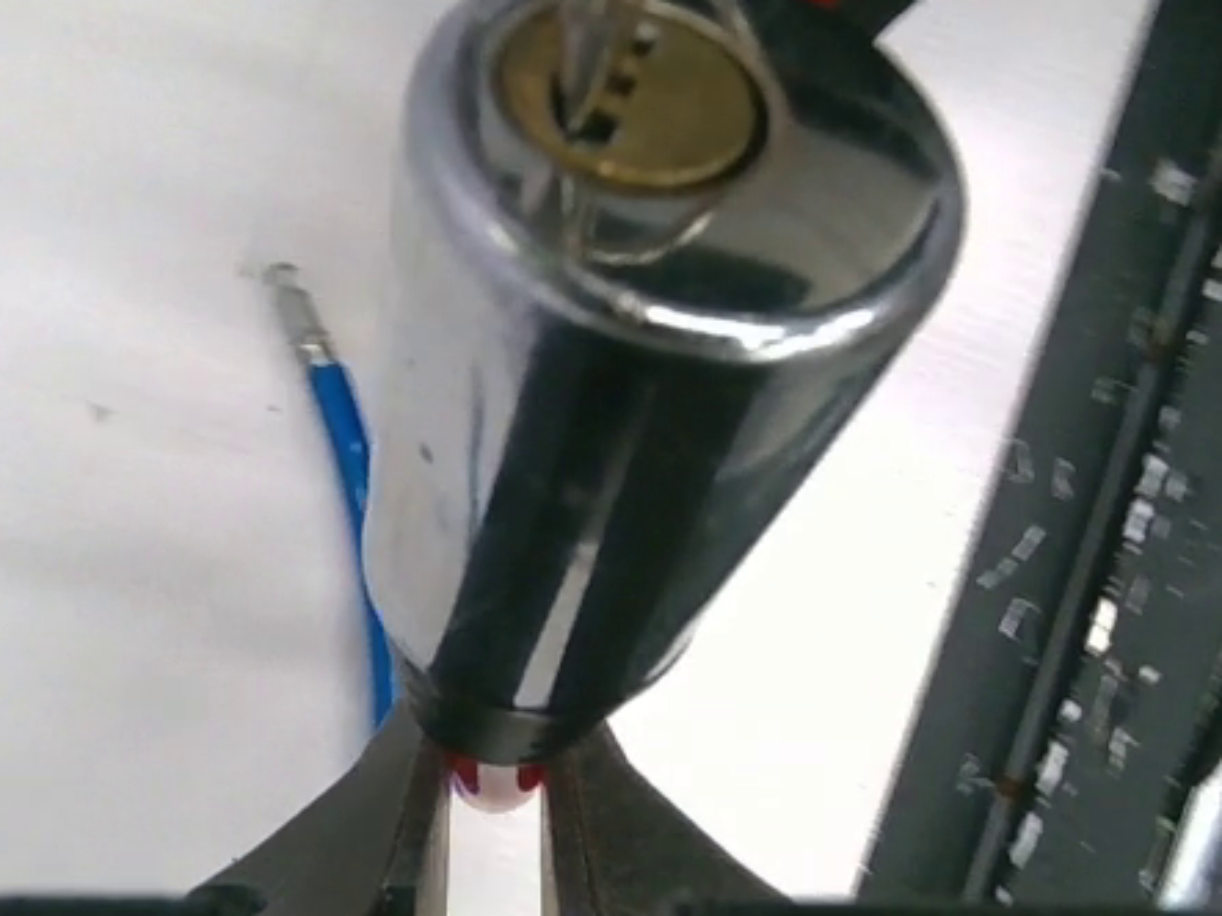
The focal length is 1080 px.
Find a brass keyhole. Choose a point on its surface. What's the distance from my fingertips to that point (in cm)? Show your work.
Where the fingertips would meet: pixel (495, 692), depth ≈ 14.9 cm
Brass keyhole: pixel (671, 122), depth ≈ 6.6 cm
Forward = object depth − fingertip depth = 6.6 − 14.9 = -8.3 cm
Right of the fingertips ≈ 1.3 cm
Down from the fingertips ≈ -4.6 cm
Distance = √(forward² + right² + down²) = √((-8.3)² + 1.3² + (-4.6)²) = 9.6 cm
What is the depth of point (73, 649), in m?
0.33
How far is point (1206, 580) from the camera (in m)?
0.33
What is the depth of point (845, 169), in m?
0.07
